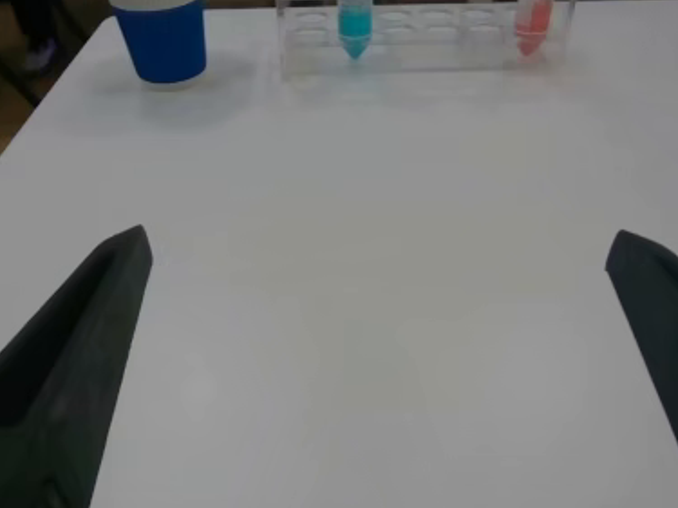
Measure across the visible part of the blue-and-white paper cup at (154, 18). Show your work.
True size ≈ 6.3 cm
Endpoints: (118, 20), (201, 16)
Size in the image = sqrt((201 - 118)^2 + (20 - 16)^2) = 83 px
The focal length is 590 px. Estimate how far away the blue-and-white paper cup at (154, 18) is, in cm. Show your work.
Distance = focal length * true size / size in the image = 590 * 6.3 / 83 = 44.8 cm
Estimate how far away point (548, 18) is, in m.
0.476
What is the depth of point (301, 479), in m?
0.236
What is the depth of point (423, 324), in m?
0.295
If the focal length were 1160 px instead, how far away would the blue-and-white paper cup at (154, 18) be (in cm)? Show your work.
Distance = focal length * true size / size in the image = 1160 * 6.3 / 83 = 88.0 cm
